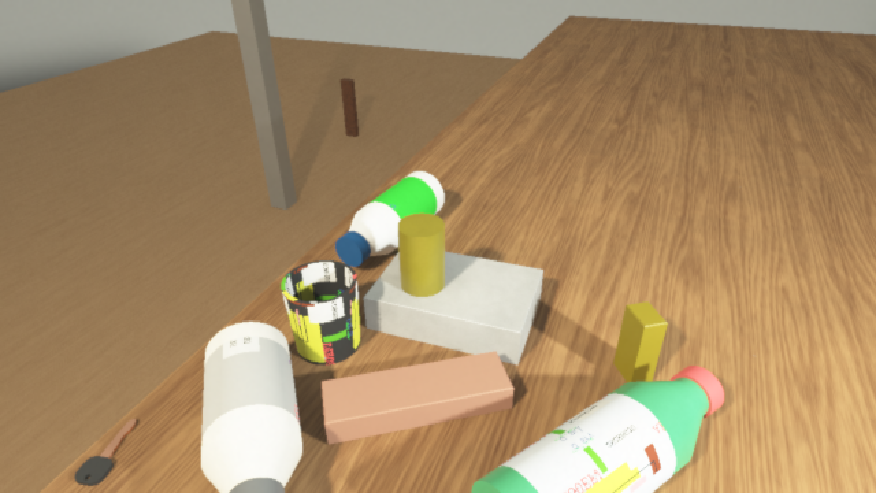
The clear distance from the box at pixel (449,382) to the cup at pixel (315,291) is 3.5 cm.
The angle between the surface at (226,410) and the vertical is 70 deg.
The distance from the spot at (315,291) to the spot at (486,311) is 13.4 cm.
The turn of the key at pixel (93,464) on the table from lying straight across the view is 79 deg.
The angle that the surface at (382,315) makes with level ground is 90 deg.
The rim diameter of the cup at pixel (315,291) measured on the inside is 4.8 cm.
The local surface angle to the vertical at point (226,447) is 51 deg.
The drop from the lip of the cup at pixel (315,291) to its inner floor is 5.5 cm.
